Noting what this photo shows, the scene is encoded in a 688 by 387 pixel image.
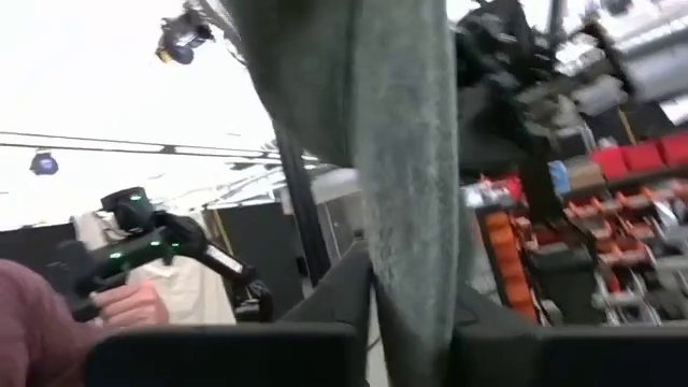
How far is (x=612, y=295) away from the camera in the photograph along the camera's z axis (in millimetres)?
1942

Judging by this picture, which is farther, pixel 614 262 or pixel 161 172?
pixel 161 172

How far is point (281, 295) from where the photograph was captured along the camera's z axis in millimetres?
3179

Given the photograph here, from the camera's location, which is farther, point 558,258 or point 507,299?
point 507,299

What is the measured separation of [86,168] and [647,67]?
636.4cm

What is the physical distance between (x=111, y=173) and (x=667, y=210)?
3.512 metres

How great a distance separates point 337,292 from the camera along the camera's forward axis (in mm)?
70

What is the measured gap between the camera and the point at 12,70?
2085 millimetres

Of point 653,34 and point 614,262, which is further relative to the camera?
point 653,34

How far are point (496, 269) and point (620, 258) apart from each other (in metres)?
0.944

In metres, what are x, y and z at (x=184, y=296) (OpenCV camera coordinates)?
(-1.069, 0.664, 2.308)

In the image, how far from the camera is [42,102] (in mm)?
2202

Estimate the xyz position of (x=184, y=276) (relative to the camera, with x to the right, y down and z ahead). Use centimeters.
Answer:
(-108.6, 54.2, 234.6)

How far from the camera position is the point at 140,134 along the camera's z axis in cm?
277.3

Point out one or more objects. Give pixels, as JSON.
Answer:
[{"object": "cap", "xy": [366, 119]}]

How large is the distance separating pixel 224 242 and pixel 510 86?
9.174ft

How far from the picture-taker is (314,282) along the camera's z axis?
1.990ft

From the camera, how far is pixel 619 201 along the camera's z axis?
1927 millimetres
